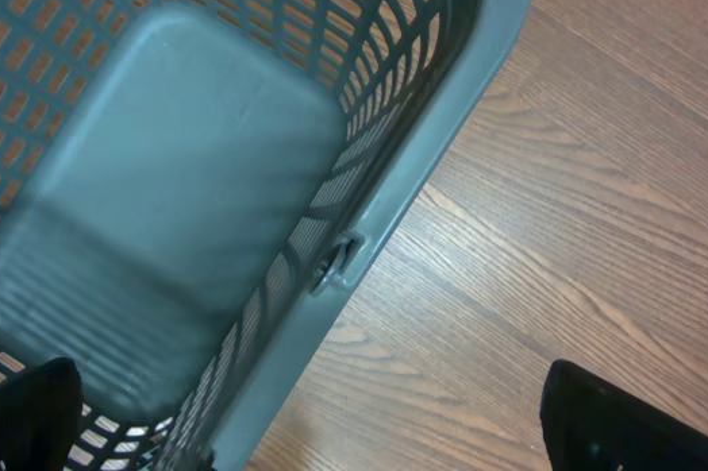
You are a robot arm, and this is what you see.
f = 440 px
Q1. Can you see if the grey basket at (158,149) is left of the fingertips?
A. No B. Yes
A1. B

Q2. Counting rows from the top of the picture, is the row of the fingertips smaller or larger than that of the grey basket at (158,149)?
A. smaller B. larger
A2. B

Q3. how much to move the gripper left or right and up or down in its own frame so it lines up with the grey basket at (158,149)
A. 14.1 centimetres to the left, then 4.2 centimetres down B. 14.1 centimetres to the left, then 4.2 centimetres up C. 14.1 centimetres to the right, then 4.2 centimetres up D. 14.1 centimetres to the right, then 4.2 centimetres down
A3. A

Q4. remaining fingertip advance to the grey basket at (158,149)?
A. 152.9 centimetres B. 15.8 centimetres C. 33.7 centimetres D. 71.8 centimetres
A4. C

